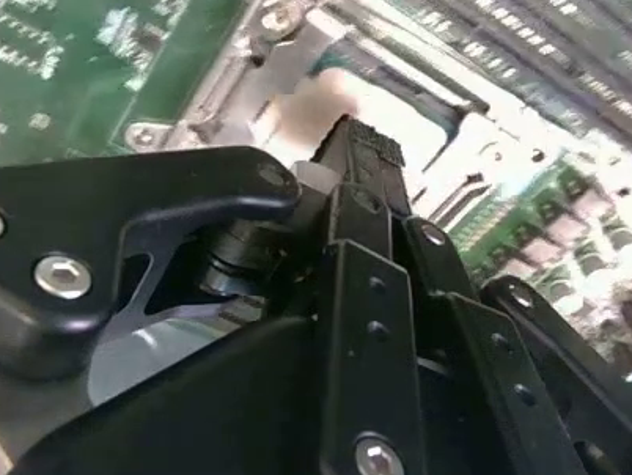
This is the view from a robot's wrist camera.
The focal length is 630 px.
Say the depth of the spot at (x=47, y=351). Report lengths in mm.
70 millimeters

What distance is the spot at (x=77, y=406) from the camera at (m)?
0.073 meters

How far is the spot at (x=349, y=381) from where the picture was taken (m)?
0.075 meters

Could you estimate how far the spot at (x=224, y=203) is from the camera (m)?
0.102 meters

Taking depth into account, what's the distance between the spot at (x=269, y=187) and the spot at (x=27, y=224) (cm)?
4.5 centimeters

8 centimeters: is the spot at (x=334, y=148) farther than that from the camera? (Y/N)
Y

